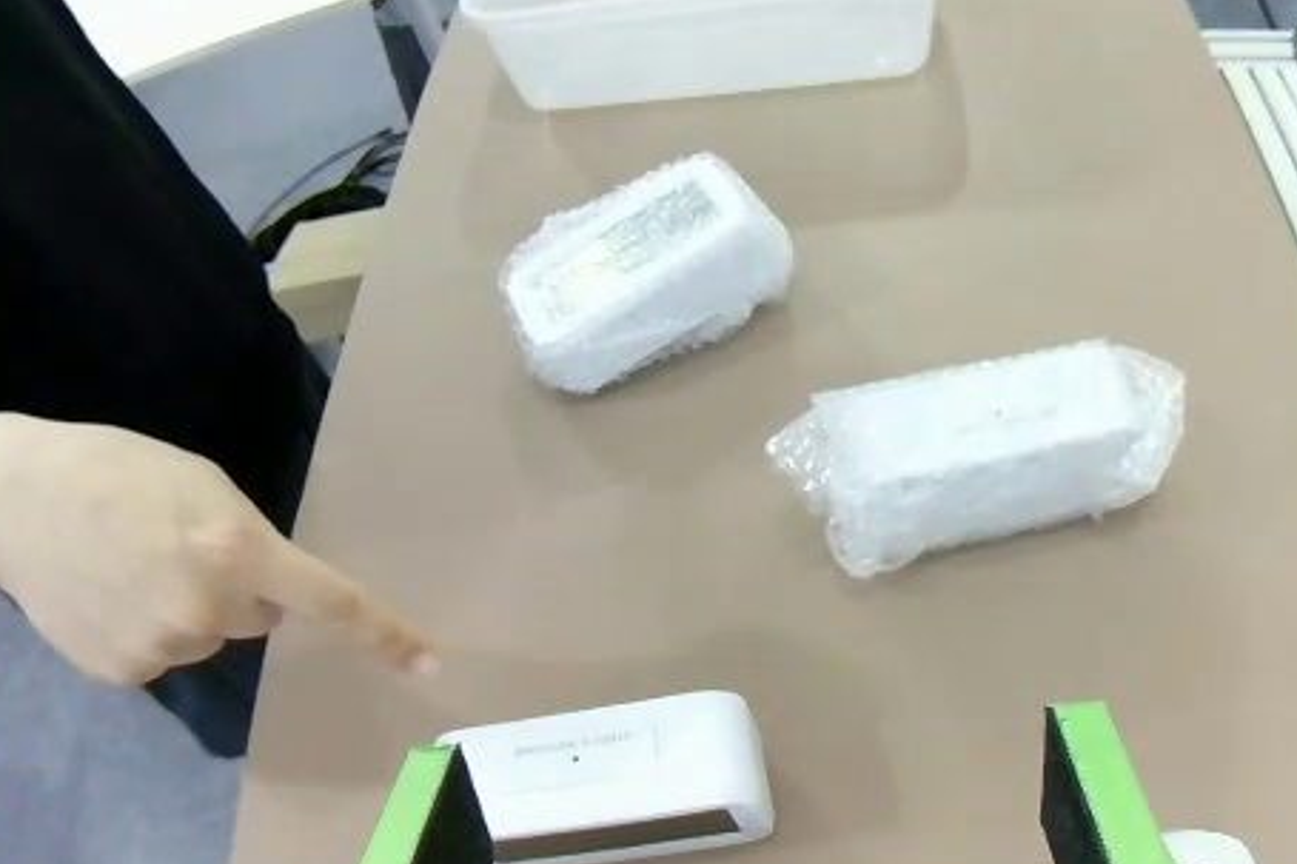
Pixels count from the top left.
Any idea how wide the squat wrapped clock at pixel (645, 269) is?
A: 18.5 cm
B: 34.3 cm
C: 5.4 cm
D: 10.0 cm
D
length the long wrapped clock at pixel (979, 446) please
A: 17.1 cm
B: 31.5 cm
A
Grasp planning: width of the long wrapped clock at pixel (979, 446)?
A: 2.7 cm
B: 1.5 cm
C: 4.7 cm
D: 8.3 cm
D
closer to camera: the squat wrapped clock at pixel (645, 269) or the long wrapped clock at pixel (979, 446)?
A: the squat wrapped clock
B: the long wrapped clock
B
Roughly how long would you say the squat wrapped clock at pixel (645, 269) is?
A: 15.2 cm
B: 32.8 cm
C: 7.0 cm
D: 71.2 cm
A
depth of the bare white clock at pixel (605, 777)
A: 24.9 cm
B: 38.6 cm
B
